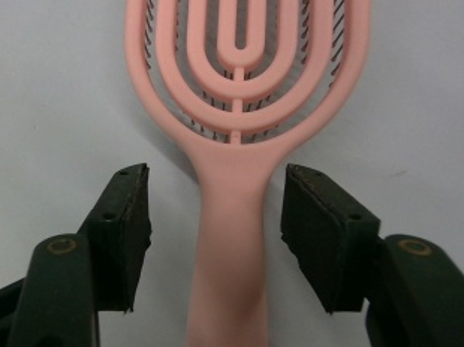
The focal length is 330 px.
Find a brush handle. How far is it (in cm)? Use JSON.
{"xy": [229, 307], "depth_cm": 9.1}
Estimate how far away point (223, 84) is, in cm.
10.0
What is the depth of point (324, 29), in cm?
9.6
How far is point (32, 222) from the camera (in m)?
0.130
